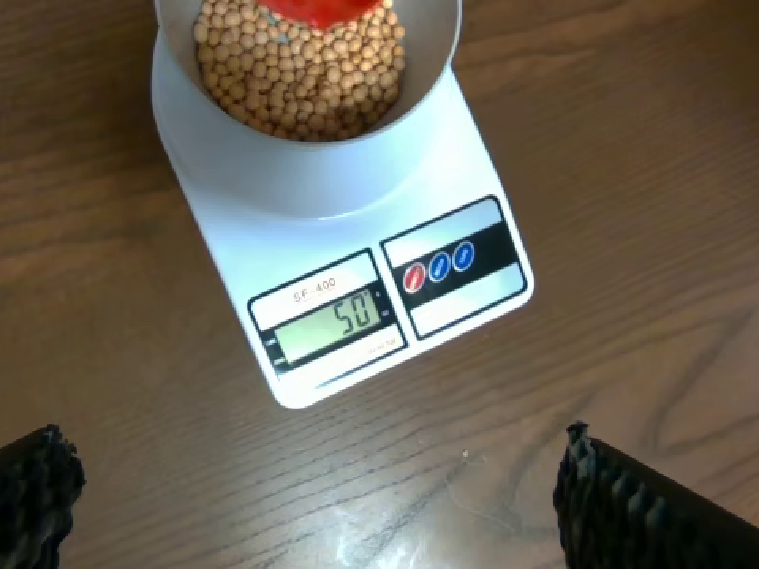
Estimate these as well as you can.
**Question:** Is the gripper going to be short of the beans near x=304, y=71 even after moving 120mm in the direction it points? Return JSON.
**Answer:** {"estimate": true}

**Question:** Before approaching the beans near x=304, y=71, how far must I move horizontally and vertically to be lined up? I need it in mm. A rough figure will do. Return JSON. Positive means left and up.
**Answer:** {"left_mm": 7, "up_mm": 58}

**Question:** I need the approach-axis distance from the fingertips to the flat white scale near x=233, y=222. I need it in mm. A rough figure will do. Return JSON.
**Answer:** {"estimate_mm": 166}

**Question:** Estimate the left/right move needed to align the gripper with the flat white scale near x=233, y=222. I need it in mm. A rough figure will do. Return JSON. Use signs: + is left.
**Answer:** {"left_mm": 42}

